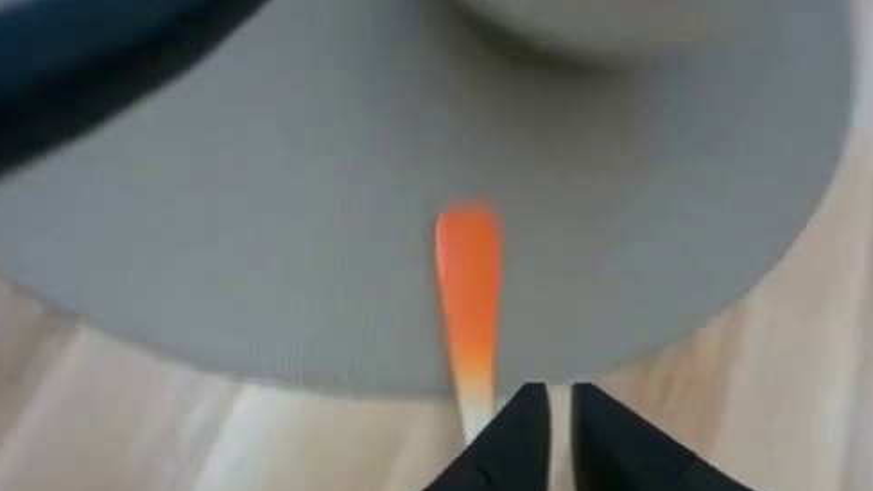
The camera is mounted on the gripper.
how far is the hand from the orange-handled spoon at pixel (466, 237) at the finger tips
Measure in millimeters. Answer in JSON.
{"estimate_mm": 82}
